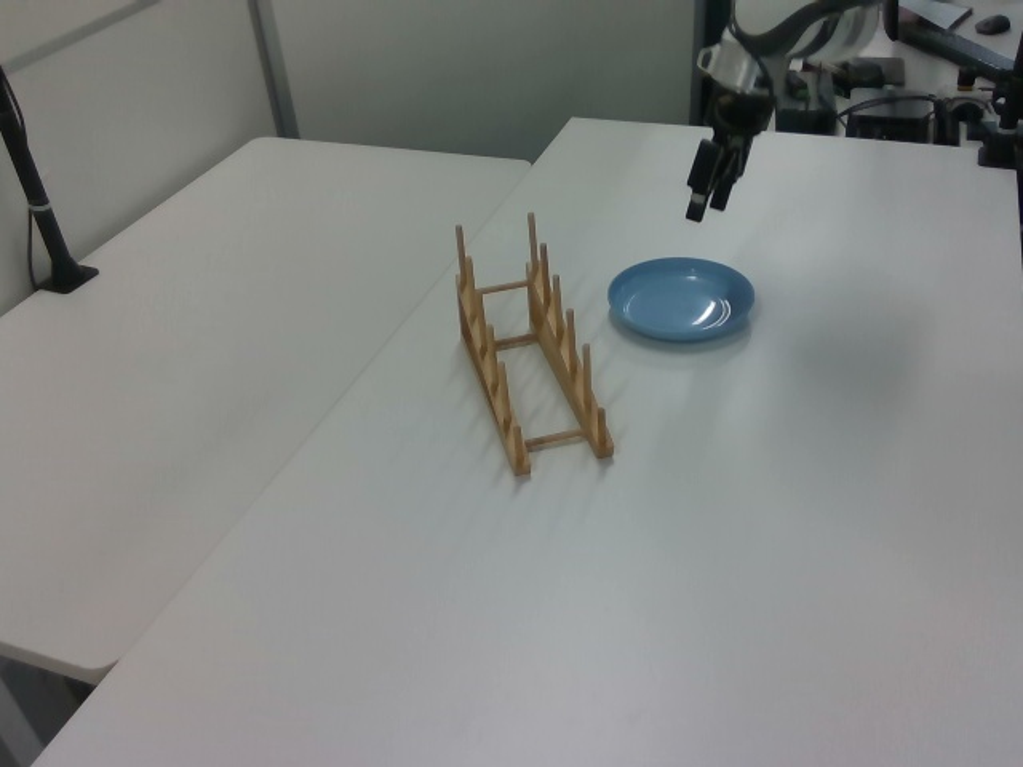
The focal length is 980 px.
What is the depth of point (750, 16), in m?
1.05
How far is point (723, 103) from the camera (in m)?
1.21
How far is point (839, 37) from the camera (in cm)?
107.7
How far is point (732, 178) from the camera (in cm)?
130.6
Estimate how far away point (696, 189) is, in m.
1.22
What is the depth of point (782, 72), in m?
1.19
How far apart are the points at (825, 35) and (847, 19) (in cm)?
3.4
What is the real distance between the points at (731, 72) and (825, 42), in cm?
13.9
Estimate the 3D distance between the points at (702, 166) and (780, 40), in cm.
20.0
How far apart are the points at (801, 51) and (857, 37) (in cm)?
7.7
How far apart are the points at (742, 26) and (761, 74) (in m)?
0.12
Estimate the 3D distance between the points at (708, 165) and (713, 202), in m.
0.13
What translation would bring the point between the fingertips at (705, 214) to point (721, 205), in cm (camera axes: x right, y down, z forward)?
2.8, -1.8, 3.0
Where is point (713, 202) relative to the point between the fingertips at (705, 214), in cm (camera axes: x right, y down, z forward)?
1.8, -2.3, 3.4
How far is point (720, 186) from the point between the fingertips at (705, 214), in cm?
5.4
